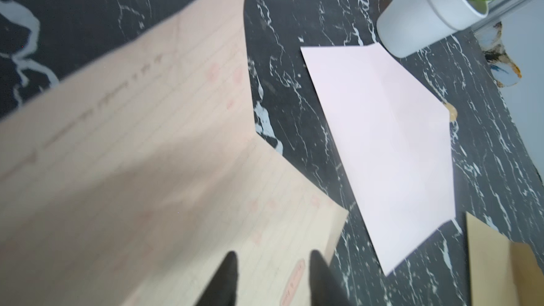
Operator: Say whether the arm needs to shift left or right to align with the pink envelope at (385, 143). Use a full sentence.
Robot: Relative to the end effector, the pink envelope at (385, 143) falls on the right.
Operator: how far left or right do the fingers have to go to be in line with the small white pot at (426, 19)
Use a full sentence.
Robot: The sideways correction needed to align the end effector with the small white pot at (426, 19) is 17.2 centimeters right.
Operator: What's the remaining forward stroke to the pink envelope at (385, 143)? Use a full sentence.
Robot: Ignoring sideways offset, the pink envelope at (385, 143) is ahead of the fingertips along the gripper's pointing direction by 14.2 centimeters.
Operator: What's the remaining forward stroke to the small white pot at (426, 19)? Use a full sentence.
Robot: Moving straight along its axis, the tool tip reaches the level of the small white pot at (426, 19) after 20.6 centimeters.
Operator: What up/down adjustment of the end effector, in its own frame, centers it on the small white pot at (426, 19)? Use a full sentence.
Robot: The up/down offset of the small white pot at (426, 19) from the tool axis, in gripper coordinates, is 10.1 centimeters up.
